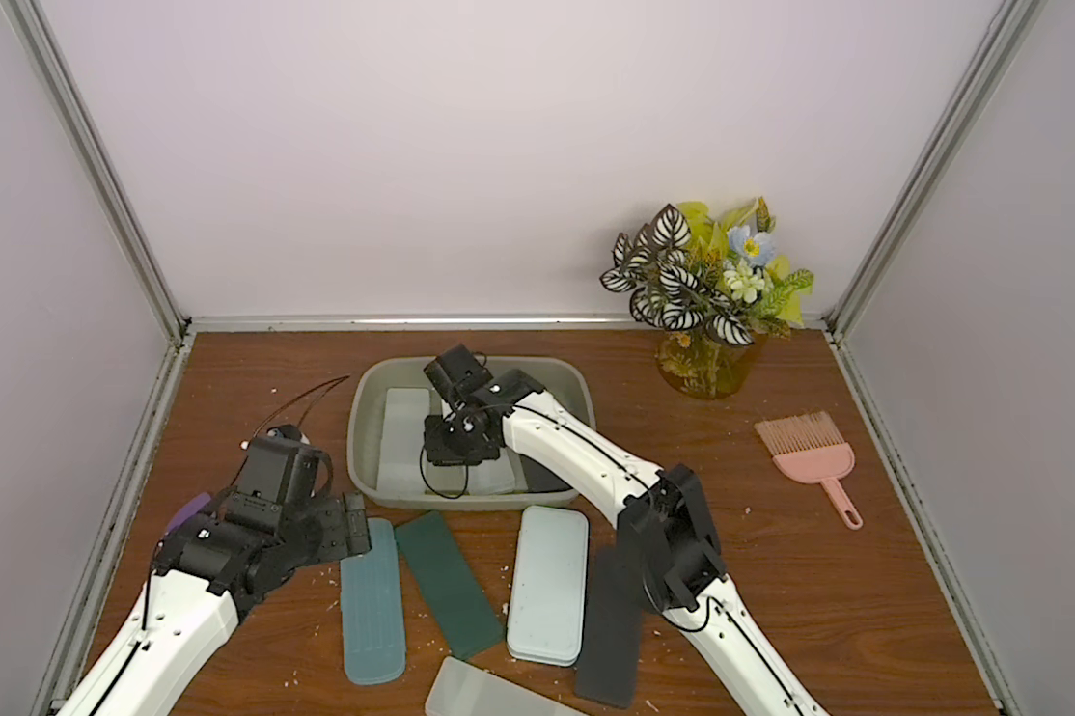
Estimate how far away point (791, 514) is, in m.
1.00
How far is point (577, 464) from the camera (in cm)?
71.0
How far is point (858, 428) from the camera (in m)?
1.10
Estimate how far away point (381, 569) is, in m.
0.93
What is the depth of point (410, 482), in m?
1.01
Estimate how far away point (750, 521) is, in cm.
99.1
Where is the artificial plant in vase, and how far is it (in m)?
(713, 289), 0.931 m
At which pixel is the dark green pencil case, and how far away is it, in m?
(465, 620), 0.895 m
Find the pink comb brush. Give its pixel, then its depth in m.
(809, 449), 1.059 m
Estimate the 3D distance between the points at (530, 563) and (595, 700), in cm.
18.1
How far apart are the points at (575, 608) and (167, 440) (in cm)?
67.3
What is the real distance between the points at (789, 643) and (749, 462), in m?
0.28
